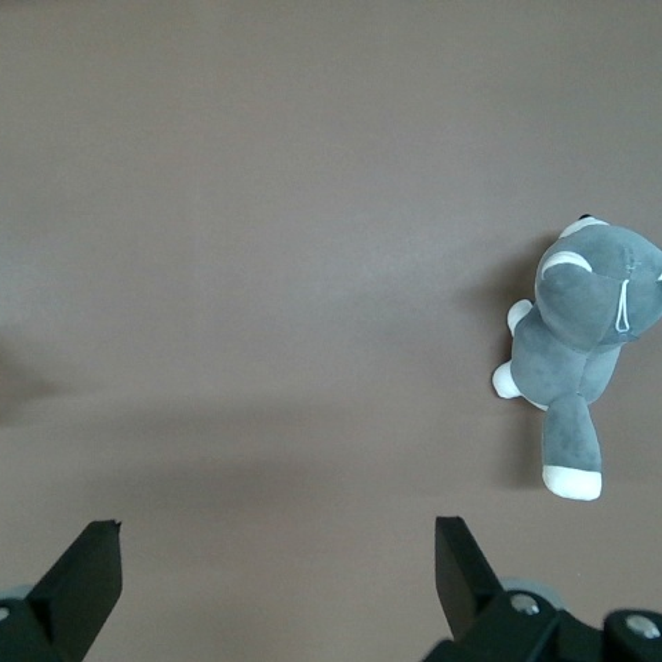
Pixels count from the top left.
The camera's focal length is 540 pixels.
how far left-right is the grey husky plush relative to the hand
(A) 26.8 cm right (B) 26.8 cm left
(A) 26.8 cm right
gripper pushed 60 cm where it points... still short of the grey husky plush?
(A) No (B) Yes
(A) No
If I want the jaws centered on the grey husky plush vertically in the wrist view, how far up or down do I go?
(A) 6.8 cm down (B) 6.8 cm up
(B) 6.8 cm up
